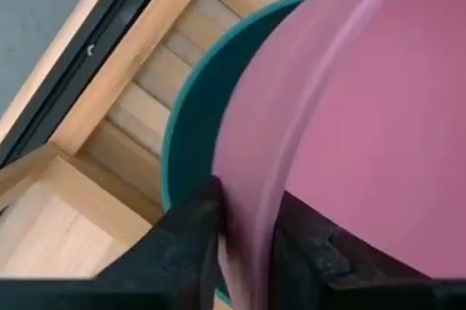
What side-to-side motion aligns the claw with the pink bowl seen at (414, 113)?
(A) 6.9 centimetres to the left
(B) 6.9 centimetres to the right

(B) 6.9 centimetres to the right

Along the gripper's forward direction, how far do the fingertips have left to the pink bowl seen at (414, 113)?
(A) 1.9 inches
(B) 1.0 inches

(A) 1.9 inches

